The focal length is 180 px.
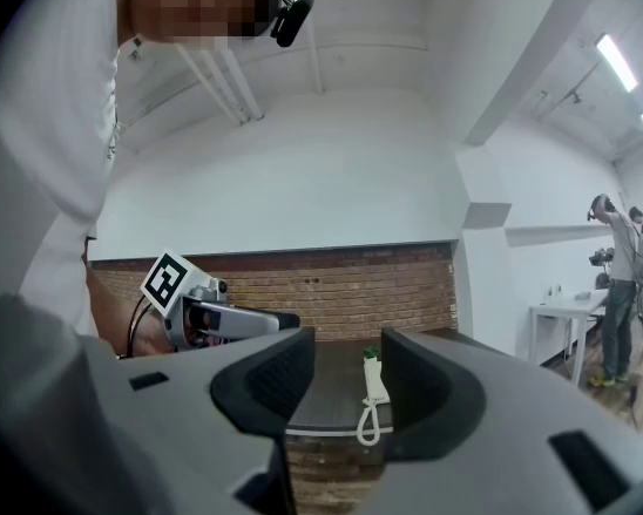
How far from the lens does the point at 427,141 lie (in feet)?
3.821

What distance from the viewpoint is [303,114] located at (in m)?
1.395

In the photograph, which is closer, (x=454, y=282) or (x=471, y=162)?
(x=471, y=162)

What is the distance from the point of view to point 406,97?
1.262 m

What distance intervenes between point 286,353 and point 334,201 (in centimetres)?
122.7

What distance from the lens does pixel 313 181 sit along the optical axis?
4.163 feet

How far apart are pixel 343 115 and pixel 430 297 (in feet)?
5.699

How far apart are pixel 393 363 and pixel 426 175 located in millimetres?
1464

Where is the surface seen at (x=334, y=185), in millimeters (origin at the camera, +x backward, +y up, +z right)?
(-1236, 527, 92)

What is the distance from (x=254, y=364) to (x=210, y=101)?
8.381ft

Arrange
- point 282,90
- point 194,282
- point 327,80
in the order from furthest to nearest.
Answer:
point 282,90 > point 327,80 > point 194,282

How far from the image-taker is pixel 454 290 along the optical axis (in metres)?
1.128

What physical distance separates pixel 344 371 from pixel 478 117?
172.3cm

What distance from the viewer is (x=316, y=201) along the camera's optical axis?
4.081ft

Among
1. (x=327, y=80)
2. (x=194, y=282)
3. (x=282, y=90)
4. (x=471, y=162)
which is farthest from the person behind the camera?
(x=282, y=90)

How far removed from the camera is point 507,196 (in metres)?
0.802

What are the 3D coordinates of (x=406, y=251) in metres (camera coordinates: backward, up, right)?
(-1.230, 0.039, 0.637)

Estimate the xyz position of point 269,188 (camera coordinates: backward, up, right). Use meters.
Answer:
(-1.323, 0.536, -0.420)

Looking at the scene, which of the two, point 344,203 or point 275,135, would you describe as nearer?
point 344,203

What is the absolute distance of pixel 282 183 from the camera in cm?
131.0

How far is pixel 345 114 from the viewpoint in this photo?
132.4 centimetres

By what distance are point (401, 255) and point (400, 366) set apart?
50.31 inches

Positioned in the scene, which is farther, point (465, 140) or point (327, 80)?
point (327, 80)
